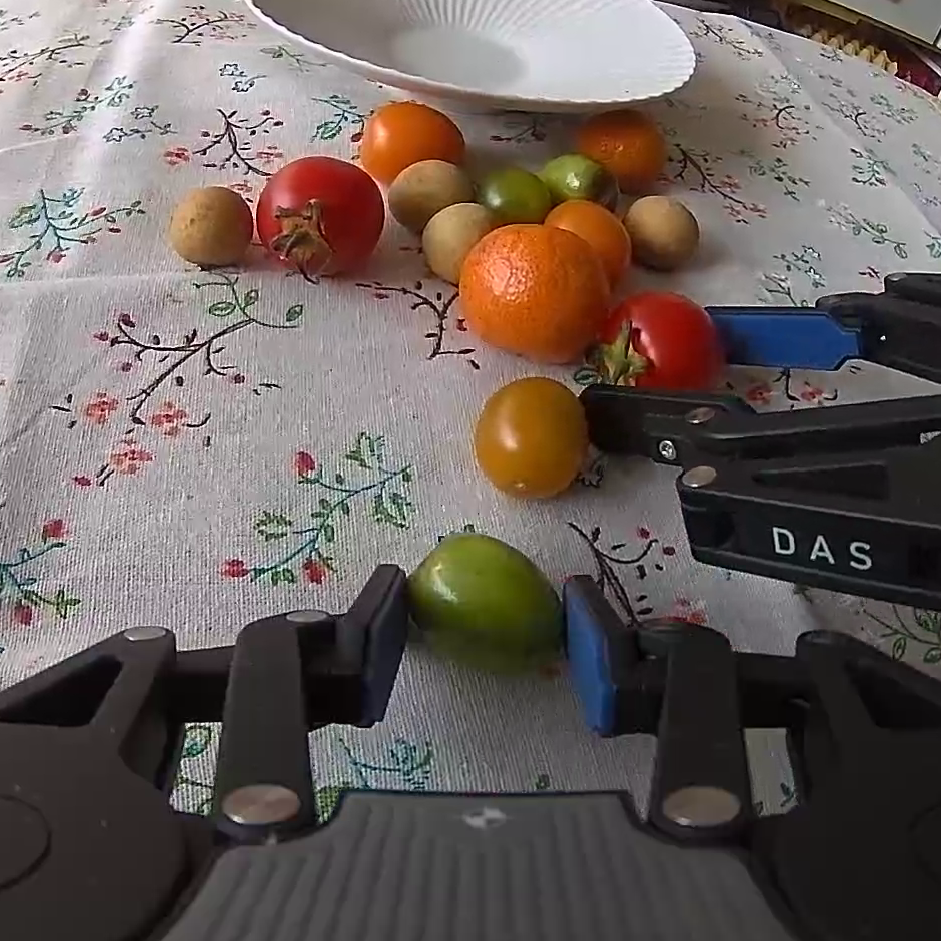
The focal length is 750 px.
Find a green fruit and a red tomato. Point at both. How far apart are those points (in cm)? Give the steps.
Green fruit: at (481, 597), depth: about 14.2 cm
Red tomato: at (318, 212), depth: about 20.1 cm
Difference across the image: about 10.3 cm
Depth difference = 20.1 - 14.2 = 5.9 cm
Straight-line distance = sqrt(difference across the image^2 + depth difference^2) = sqrt(10.3^2 + 5.9^2) = 11.9 cm
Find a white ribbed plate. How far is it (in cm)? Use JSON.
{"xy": [424, 9], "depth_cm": 34.4}
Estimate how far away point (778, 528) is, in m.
0.127
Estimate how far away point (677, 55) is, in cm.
30.9
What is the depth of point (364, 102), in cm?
28.7
